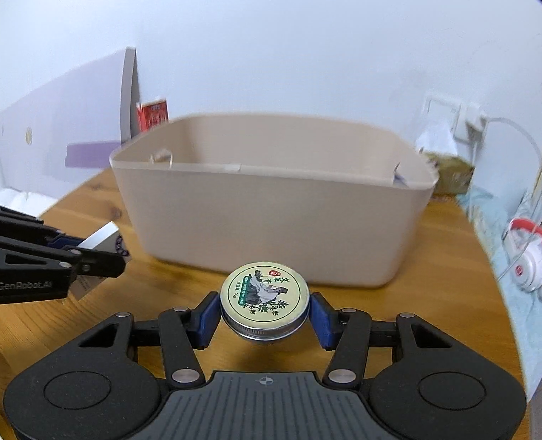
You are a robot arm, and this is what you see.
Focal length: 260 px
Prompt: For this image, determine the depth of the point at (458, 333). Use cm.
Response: roughly 18.8 cm

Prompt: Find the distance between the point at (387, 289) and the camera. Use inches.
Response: roughly 9.4 in

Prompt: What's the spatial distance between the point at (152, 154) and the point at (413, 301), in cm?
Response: roughly 32.8 cm

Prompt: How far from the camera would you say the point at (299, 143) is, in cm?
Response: roughly 35.4 cm

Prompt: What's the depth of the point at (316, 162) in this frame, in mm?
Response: roughly 362 mm

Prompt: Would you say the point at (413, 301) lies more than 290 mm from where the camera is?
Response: no

